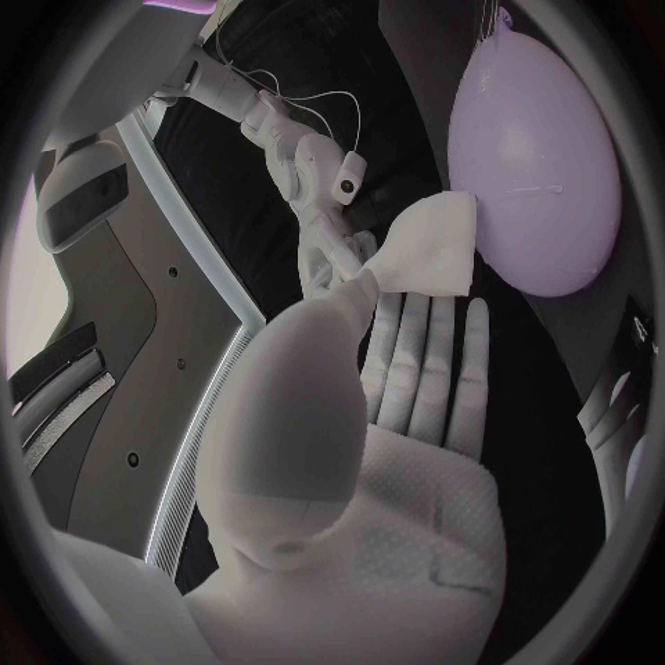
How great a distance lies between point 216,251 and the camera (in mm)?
1405

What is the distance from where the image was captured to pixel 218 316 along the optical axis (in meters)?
1.294

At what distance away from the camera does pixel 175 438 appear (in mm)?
795

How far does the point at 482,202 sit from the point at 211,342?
59.03 inches

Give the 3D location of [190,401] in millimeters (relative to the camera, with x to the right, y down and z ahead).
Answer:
(-918, 343, 954)

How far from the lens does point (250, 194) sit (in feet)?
3.678

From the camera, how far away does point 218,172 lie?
1.057m

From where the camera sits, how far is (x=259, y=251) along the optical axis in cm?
136.8

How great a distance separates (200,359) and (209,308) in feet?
1.103

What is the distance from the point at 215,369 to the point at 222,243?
0.888m

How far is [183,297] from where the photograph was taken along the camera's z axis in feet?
3.486

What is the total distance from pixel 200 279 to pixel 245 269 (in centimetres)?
41.2

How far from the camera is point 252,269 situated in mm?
1492

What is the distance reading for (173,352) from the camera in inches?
36.35

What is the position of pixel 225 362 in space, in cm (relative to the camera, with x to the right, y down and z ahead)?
(-82.8, 17.2, 126.7)

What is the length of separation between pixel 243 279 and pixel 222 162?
2.723 ft

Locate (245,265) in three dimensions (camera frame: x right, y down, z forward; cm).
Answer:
(-77.4, -47.7, 148.3)
